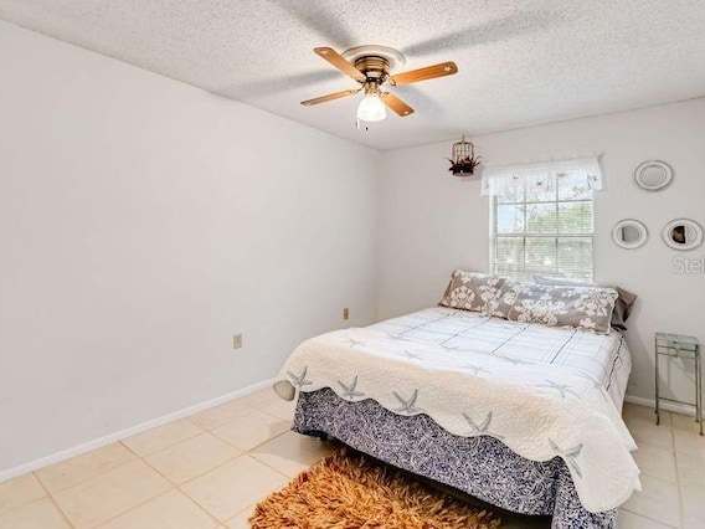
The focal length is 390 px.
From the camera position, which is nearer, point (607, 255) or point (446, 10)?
point (446, 10)

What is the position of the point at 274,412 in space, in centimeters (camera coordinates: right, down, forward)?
(-56, 107, 285)

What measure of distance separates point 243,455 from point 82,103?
2.22 meters

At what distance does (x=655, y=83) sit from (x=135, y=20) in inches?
121

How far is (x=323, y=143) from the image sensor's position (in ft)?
12.5

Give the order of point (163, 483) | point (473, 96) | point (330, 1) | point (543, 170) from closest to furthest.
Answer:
point (330, 1) < point (163, 483) < point (473, 96) < point (543, 170)

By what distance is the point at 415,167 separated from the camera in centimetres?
420

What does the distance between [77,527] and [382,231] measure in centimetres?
350

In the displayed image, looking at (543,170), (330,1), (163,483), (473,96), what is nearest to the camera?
(330,1)

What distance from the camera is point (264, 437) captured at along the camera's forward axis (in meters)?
2.50

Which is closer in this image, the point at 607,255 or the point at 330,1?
the point at 330,1

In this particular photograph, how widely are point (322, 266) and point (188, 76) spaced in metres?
1.92

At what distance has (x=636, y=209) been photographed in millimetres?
2939

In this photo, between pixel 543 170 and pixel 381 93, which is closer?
pixel 381 93

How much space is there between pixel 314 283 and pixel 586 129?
2.70 meters

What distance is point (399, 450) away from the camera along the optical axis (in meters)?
1.92

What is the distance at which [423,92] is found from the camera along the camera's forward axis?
8.89ft

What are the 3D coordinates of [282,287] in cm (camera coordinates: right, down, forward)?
(-61, 20, 347)

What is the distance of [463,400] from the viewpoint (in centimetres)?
171

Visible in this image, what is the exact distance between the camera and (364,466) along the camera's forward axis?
214cm

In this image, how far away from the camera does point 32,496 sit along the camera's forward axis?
1.95 meters

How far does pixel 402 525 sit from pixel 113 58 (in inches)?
116

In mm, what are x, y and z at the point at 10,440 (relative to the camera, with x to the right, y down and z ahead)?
(-1749, 901, 2084)
